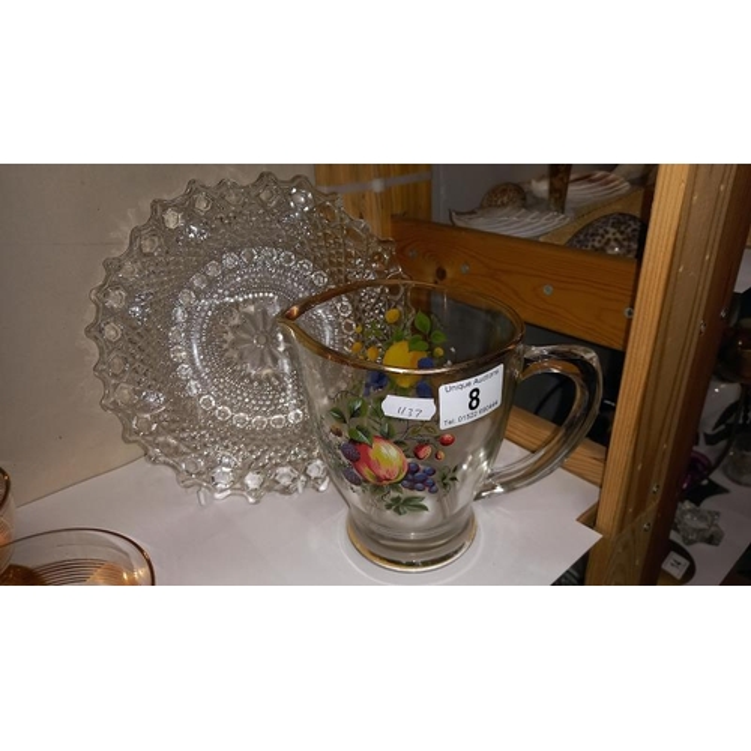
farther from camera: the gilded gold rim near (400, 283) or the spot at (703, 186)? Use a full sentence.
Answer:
Of the gilded gold rim near (400, 283) and the spot at (703, 186), the more remote from the camera is the gilded gold rim near (400, 283).
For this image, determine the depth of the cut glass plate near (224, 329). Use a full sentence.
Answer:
From the viewpoint of this photo, the cut glass plate near (224, 329) is 615mm away.
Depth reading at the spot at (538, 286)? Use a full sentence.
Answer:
Looking through the camera, the spot at (538, 286) is about 621mm away.
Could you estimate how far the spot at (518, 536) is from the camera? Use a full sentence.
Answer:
The z-distance from the camera to the spot at (518, 536) is 583mm.
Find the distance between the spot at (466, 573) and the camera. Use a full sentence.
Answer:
From the viewpoint of this photo, the spot at (466, 573) is 557mm away.
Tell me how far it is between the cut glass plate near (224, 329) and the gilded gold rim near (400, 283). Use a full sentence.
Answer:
Taking depth into account, the cut glass plate near (224, 329) and the gilded gold rim near (400, 283) are 119mm apart.
